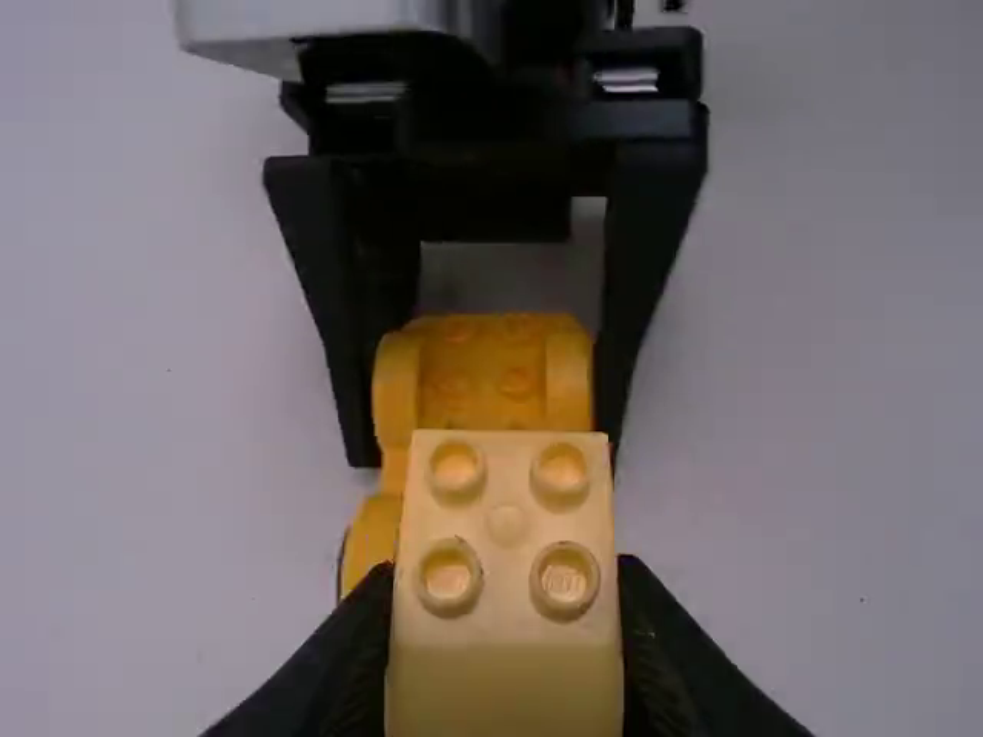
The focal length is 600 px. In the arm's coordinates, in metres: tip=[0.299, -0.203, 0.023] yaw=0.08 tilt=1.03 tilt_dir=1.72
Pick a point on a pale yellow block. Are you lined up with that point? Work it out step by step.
Pale yellow block: pixel (506, 662)
Spot straight below the gripper: (507, 591)
Offset right in the image ≈ 0.001 m
Offset up in the image ≈ -0.012 m
Image right, in the arm's axes = (cos(yaw), sin(yaw)) = (cos(0.08), sin(0.08)) = (0.997, 0.080)
Image up, in the arm's axes = (-sin(yaw), cos(yaw)) = (-0.080, 0.997)
Move = offset right * image right + offset up * image up = 0.001 * (0.997, 0.080) + (-0.012) * (-0.080, 0.997) = (0.002, -0.012) m
Target = tip + move = (0.299, -0.203) + (0.002, -0.012) = (0.301, -0.215) m
Length of the move = sqrt(0.002^2 + (-0.012)^2) = 0.012 m
Lined up (within 0.02 m)? 0.012 < 0.02, so yes
